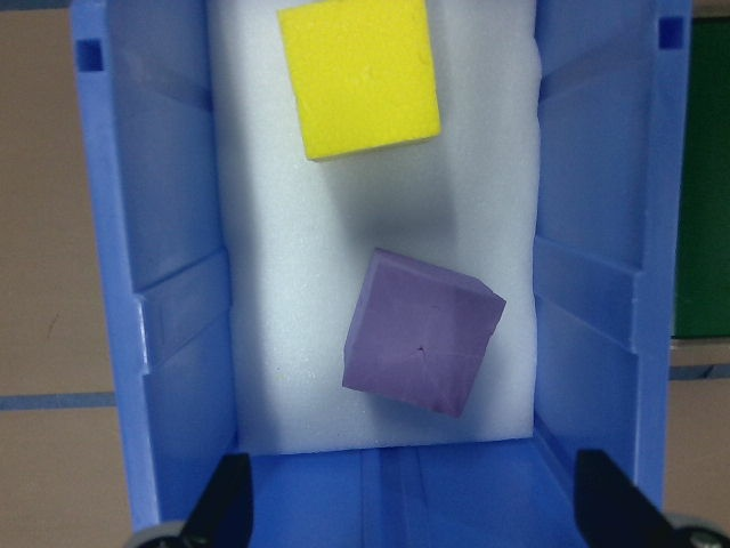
### For this image, is the yellow block near [362, 75] less than 400 mm away from the camera? Answer in JSON.
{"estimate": true}

### Which one's further back, the blue bin near [159, 285] or the purple block near [420, 347]? Answer in JSON.
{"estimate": "purple block"}

### please estimate depth for the spot at pixel [43, 433]
[mm] No need to be exact. Answer in JSON.
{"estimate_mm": 347}

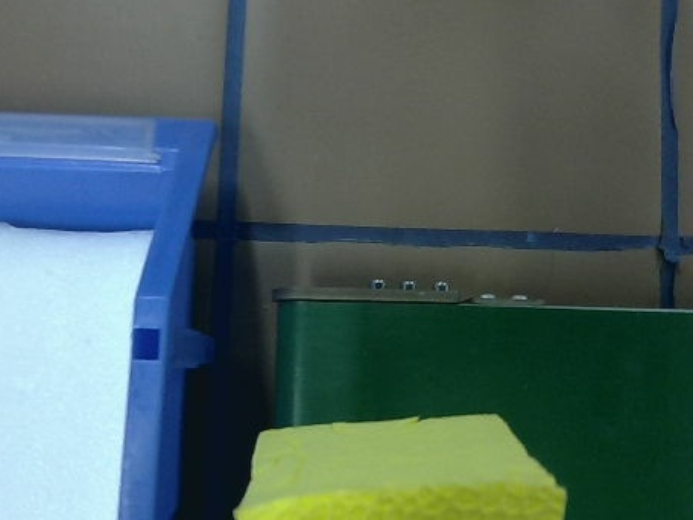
### For this image, is the spot at pixel [53, 275] less than 200 mm away from the camera? Answer in JSON.
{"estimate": false}

### Which one's further back, the spot at pixel [161, 149] or the spot at pixel [477, 461]? Answer in JSON.
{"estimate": "spot at pixel [161, 149]"}

### please estimate depth for the spot at pixel [177, 291]
[mm] No need to be exact. Answer in JSON.
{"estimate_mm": 257}

